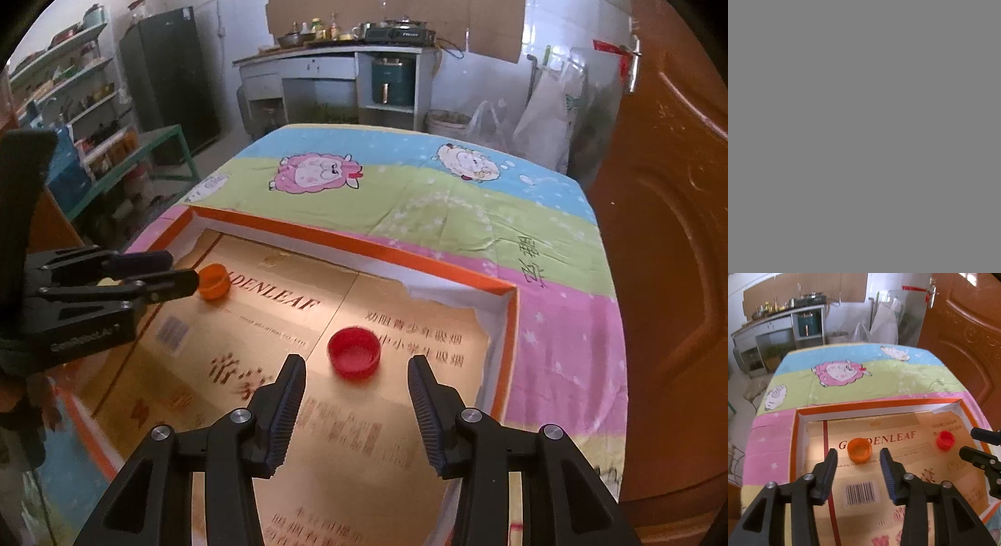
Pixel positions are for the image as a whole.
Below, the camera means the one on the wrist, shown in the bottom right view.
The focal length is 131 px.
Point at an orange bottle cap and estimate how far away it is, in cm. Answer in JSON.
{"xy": [859, 449], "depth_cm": 16.3}
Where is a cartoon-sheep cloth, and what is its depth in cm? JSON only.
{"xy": [861, 371], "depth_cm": 28.5}
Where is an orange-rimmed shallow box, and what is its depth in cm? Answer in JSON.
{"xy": [874, 403], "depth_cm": 18.2}
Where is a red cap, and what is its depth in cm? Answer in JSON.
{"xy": [945, 439], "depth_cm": 17.0}
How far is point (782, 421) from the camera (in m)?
0.19
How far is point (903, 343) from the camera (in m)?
1.22
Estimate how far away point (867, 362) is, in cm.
30.9
